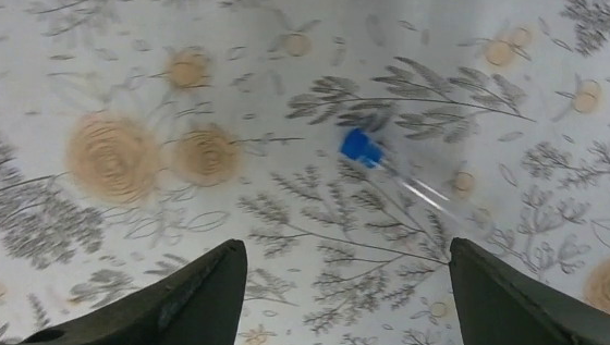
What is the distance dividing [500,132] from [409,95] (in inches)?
1.84

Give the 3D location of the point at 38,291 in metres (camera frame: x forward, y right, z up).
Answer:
(0.239, -0.129, -0.058)

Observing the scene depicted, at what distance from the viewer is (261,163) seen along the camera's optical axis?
0.22 meters

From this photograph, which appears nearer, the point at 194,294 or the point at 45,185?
the point at 194,294

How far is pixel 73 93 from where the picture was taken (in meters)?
0.21

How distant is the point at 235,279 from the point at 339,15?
0.397ft

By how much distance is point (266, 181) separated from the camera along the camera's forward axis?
0.22 metres

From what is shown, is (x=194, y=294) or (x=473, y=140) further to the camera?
(x=473, y=140)

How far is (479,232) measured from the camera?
22.4cm

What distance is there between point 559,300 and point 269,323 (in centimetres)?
17.5

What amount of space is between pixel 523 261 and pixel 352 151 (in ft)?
0.35

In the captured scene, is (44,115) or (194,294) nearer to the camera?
(194,294)

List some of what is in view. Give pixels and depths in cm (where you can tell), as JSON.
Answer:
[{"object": "mat", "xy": [345, 254], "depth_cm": 22.9}, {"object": "clear blue-capped tube", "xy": [362, 147]}]

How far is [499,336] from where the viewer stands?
95 mm

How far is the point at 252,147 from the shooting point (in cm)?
21.7

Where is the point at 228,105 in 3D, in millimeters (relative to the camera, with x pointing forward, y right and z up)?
(213, -33, 29)

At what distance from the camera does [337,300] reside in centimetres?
23.6

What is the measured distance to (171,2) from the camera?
0.665 feet
